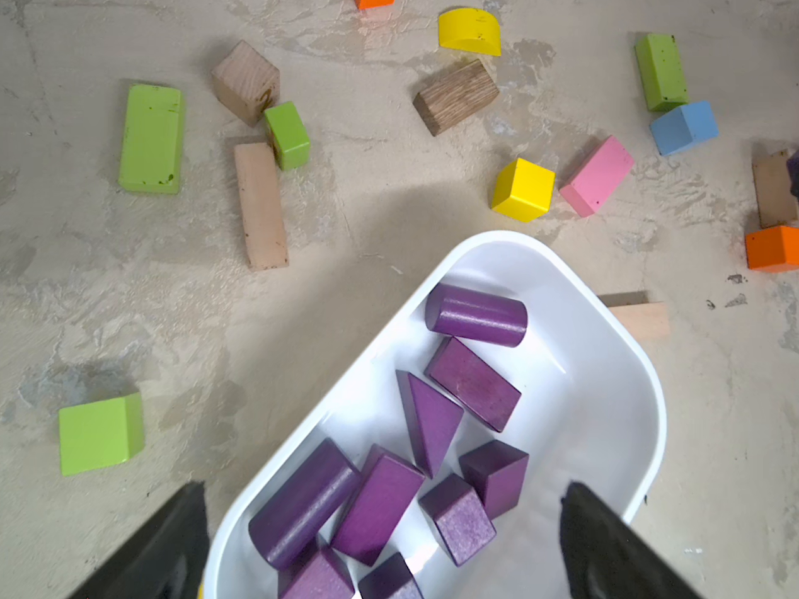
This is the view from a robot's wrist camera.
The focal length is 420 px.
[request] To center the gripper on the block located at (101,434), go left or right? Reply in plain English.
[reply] To grasp the block located at (101,434), the jaws have to slide left.
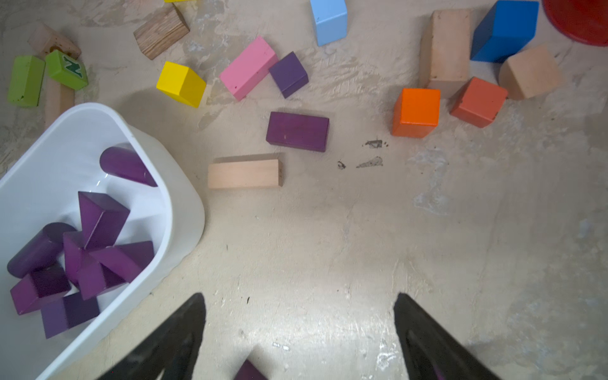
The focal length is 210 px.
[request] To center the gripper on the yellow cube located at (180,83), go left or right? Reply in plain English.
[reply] To grasp the yellow cube located at (180,83), the jaws have to slide left.
